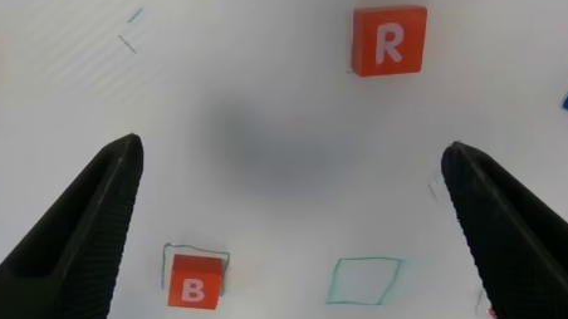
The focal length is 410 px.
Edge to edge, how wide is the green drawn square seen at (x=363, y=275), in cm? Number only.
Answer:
4.3
